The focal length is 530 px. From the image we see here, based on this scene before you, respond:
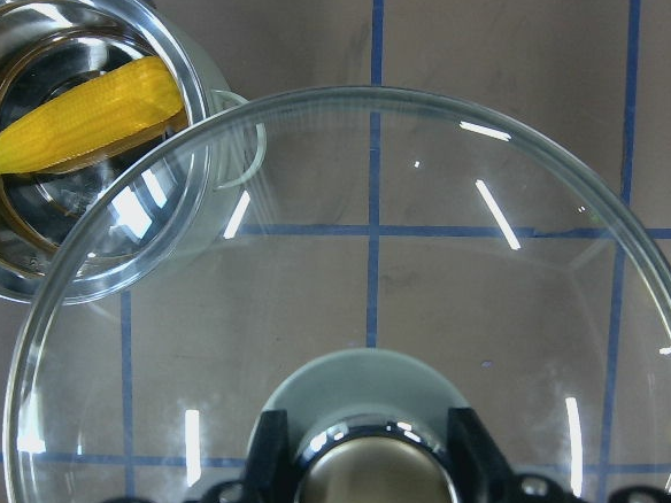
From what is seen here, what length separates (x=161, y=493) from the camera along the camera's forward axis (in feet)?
1.558

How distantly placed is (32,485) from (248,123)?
151 millimetres

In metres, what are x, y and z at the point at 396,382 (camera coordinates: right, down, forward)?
(0.017, 0.037, 0.149)

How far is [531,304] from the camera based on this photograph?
48.7 cm

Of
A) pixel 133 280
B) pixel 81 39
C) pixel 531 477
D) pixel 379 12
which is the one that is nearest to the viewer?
pixel 531 477

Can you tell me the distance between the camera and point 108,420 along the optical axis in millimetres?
486

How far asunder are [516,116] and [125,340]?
0.401 metres

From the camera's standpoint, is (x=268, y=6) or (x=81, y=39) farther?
(x=268, y=6)

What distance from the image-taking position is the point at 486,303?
0.495 m

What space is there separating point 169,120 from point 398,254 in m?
0.234

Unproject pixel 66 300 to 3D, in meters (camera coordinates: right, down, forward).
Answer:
(-0.102, 0.018, 0.200)

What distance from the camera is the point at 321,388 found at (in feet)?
0.490

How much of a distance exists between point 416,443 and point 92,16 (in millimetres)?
406

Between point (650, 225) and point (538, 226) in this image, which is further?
point (650, 225)

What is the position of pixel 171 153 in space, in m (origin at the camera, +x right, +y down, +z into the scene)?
(-0.061, -0.037, 0.196)

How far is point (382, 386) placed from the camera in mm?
149

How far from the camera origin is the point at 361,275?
1.642 feet

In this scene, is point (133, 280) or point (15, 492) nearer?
point (15, 492)

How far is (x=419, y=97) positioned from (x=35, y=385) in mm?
171

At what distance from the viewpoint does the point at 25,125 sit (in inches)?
16.26

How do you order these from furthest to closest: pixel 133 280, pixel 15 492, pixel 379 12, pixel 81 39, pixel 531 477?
1. pixel 379 12
2. pixel 81 39
3. pixel 133 280
4. pixel 15 492
5. pixel 531 477

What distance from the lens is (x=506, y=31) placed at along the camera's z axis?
1.585 ft
